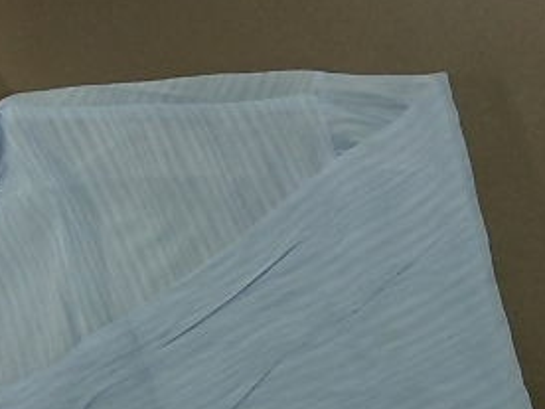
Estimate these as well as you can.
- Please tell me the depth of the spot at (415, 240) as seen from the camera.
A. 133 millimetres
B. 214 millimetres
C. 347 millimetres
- C
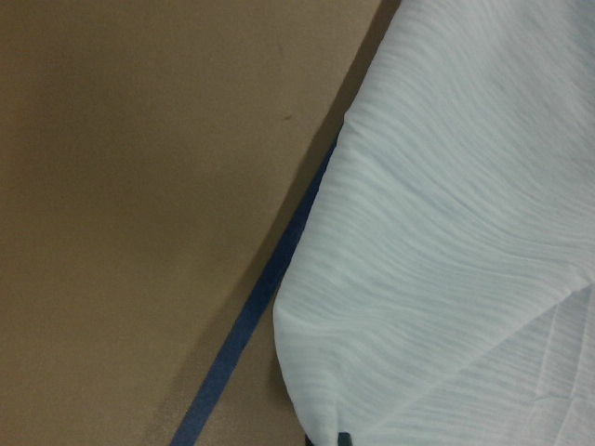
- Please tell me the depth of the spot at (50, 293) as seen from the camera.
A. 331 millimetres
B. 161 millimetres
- B
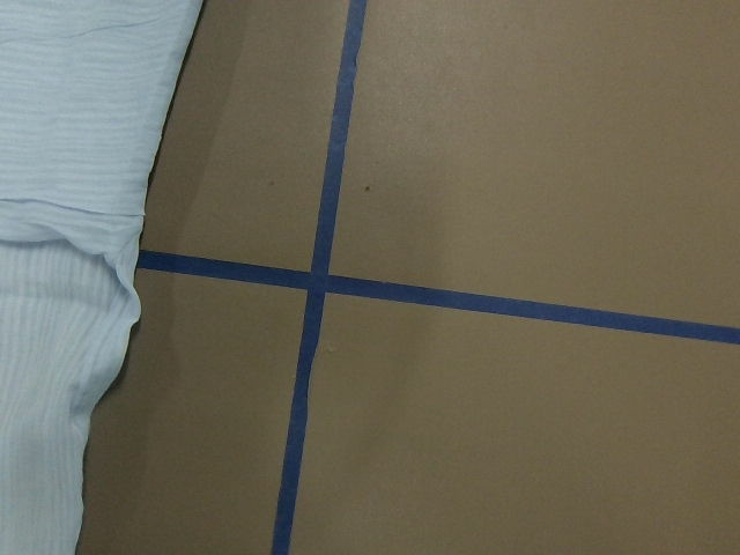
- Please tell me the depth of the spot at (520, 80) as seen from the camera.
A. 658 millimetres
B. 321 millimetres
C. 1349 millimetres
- B
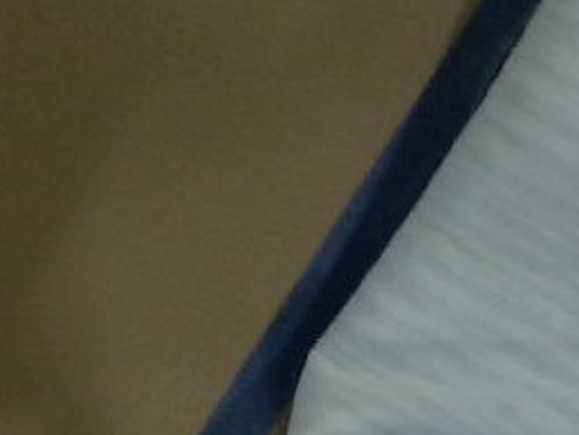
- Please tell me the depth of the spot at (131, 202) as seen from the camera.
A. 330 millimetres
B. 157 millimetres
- B
